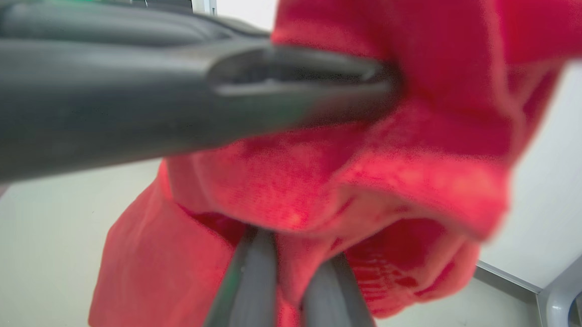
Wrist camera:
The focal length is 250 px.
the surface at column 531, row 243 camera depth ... 49.8 centimeters
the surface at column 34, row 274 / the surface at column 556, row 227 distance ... 110.3 centimeters
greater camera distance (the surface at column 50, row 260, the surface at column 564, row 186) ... the surface at column 50, row 260
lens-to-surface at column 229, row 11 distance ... 62.1 centimeters
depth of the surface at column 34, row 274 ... 51.7 centimeters
